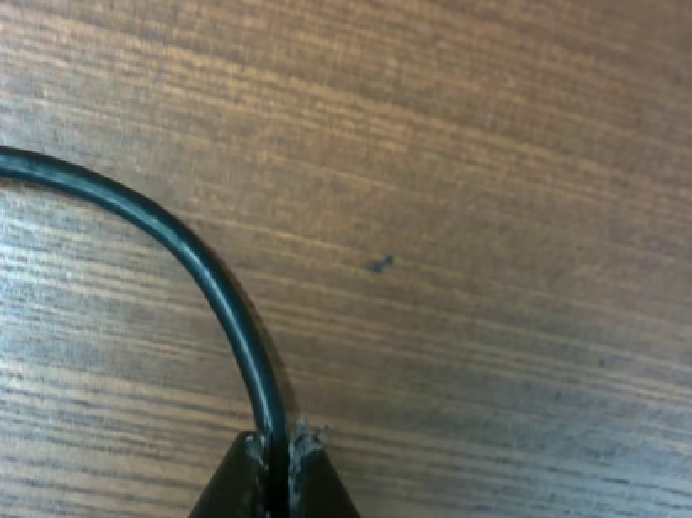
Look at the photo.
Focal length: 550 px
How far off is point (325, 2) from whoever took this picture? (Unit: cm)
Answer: approx. 12.3 cm
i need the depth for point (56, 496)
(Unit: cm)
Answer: approx. 9.4 cm
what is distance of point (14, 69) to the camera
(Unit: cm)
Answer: approx. 10.3 cm
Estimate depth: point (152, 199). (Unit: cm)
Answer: approx. 10.6 cm
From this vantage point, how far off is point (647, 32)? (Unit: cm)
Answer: approx. 14.4 cm
